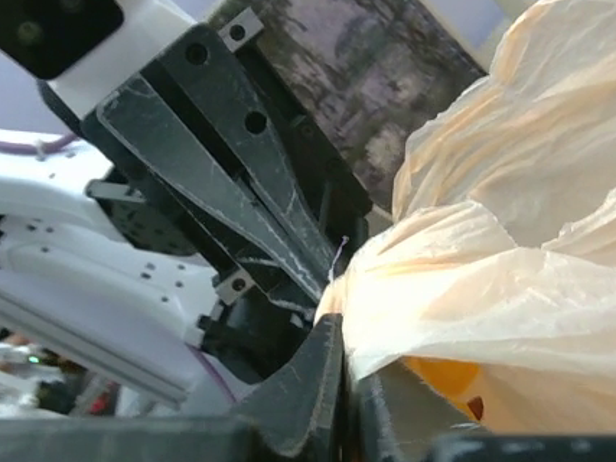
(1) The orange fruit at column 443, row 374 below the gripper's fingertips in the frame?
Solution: Yes.
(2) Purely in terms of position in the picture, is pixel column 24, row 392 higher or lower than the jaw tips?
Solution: In the picture, pixel column 24, row 392 appears lower than the jaw tips.
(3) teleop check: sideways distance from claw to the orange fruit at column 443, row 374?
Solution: 0.018 m right or so.
